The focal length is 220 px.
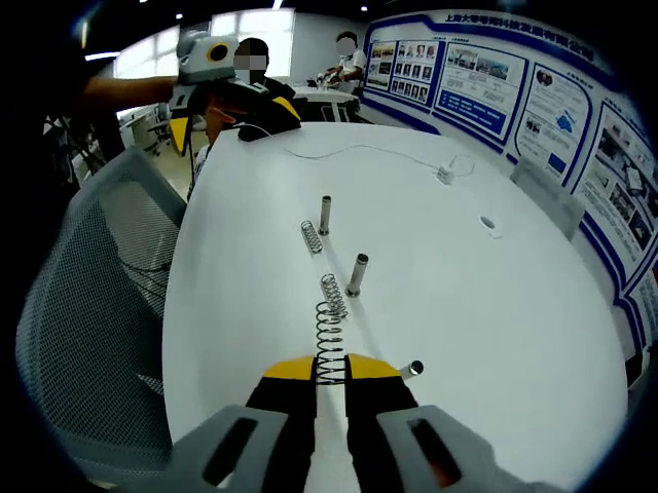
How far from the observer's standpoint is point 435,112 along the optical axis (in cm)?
220.1

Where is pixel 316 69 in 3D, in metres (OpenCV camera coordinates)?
(-0.342, -3.793, 3.233)

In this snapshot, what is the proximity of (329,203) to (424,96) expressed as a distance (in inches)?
126.69

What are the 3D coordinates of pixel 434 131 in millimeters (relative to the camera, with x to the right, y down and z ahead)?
(1378, -1658, 2369)

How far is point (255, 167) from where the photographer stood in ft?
1.423

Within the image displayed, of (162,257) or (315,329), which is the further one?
(162,257)

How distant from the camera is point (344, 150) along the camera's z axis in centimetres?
54.7

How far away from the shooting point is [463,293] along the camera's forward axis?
0.845 feet

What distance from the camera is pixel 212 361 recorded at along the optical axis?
0.170 m

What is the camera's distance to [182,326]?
7.35 inches

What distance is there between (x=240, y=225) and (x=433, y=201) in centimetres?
37.2

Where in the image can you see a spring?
(327, 340)

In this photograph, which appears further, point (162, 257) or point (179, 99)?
point (162, 257)

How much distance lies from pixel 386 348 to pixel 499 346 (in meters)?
0.165

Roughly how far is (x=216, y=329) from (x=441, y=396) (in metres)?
0.243

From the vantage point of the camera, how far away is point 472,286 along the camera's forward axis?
0.878 feet

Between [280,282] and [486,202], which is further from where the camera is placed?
[486,202]

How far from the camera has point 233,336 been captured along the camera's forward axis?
0.192m
